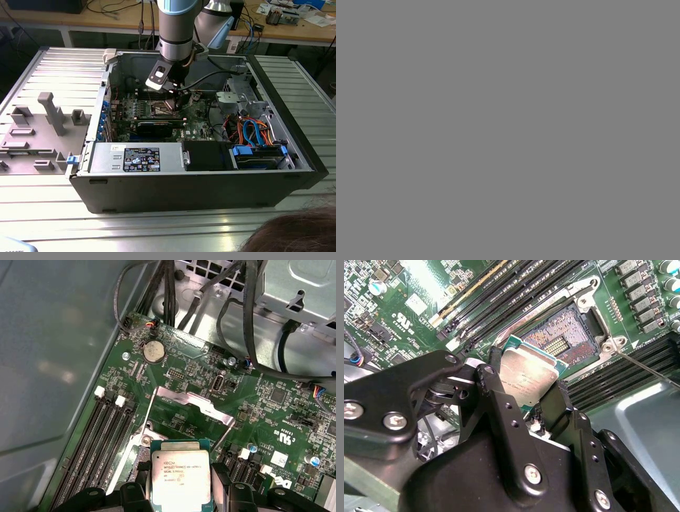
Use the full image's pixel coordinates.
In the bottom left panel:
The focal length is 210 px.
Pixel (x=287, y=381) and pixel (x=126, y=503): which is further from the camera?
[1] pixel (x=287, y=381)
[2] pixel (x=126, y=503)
[1]
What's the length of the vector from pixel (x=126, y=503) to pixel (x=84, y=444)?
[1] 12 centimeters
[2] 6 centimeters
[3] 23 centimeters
[1]
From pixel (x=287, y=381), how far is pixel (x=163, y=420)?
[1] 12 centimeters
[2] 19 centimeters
[1]
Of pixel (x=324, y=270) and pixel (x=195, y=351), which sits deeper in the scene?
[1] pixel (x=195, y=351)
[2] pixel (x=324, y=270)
[1]
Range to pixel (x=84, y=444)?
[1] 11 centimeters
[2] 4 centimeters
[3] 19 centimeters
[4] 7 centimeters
[3]
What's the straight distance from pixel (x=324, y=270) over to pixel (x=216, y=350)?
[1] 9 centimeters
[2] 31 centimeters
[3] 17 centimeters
[1]
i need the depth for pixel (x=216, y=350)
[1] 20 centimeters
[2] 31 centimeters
[1]
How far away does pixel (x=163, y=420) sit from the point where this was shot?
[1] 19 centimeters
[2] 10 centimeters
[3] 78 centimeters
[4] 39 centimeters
[1]
